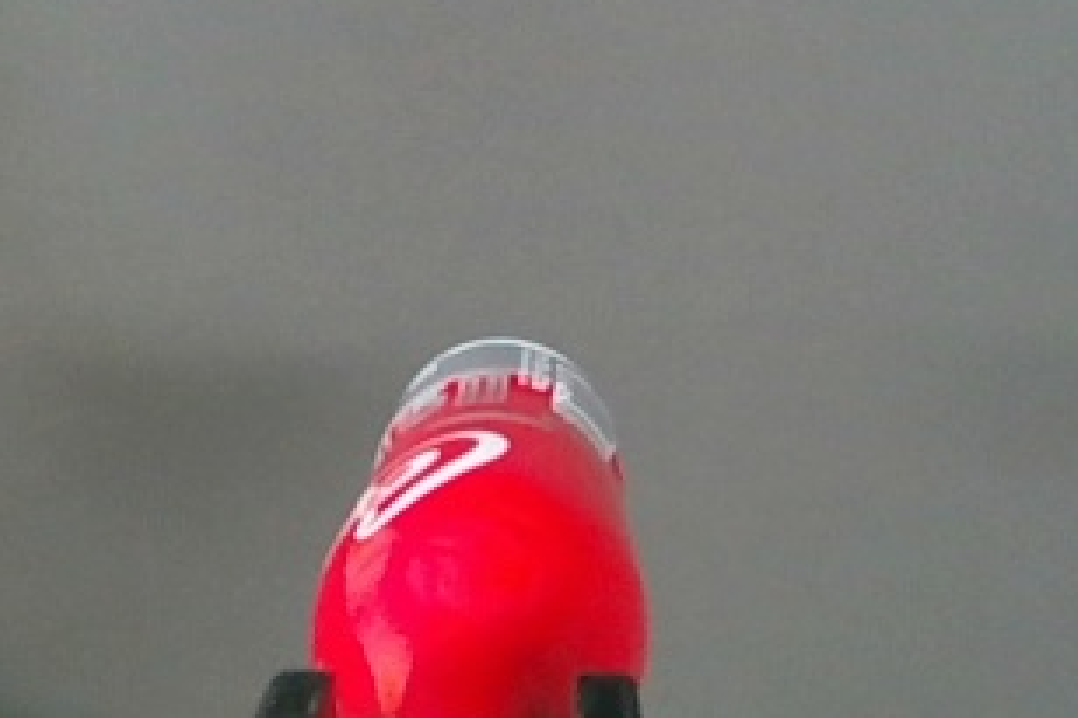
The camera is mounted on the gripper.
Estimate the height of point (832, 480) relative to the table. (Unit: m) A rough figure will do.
0.00 metres
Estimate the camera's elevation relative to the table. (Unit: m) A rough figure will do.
0.57 metres
